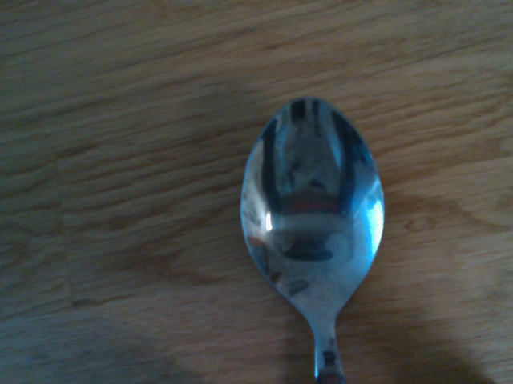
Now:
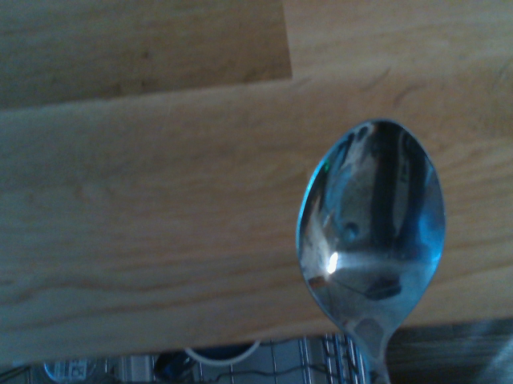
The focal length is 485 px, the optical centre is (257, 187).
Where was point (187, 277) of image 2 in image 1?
out of view
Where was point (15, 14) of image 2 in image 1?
out of view
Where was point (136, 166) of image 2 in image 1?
out of view
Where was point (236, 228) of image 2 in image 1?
out of view
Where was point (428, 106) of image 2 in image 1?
out of view
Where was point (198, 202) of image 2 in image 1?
out of view
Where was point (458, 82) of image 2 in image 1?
out of view
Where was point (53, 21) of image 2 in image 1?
out of view
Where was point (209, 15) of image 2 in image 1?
out of view
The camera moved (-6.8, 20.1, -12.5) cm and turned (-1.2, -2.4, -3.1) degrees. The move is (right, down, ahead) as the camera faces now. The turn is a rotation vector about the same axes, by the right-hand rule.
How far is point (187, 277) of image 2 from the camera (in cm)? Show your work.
In image 1: out of view, so can't triangulate
Depth ≈ 25.5 cm
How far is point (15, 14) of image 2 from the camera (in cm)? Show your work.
In image 1: out of view, so can't triangulate
Depth ≈ 27.9 cm
